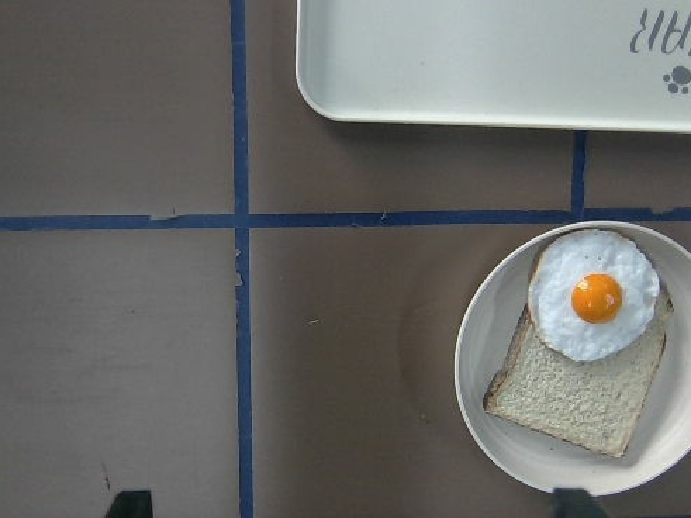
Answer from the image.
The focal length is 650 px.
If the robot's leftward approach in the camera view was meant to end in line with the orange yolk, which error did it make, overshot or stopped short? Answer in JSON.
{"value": "overshot"}
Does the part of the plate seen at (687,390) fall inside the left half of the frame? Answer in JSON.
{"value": "no"}
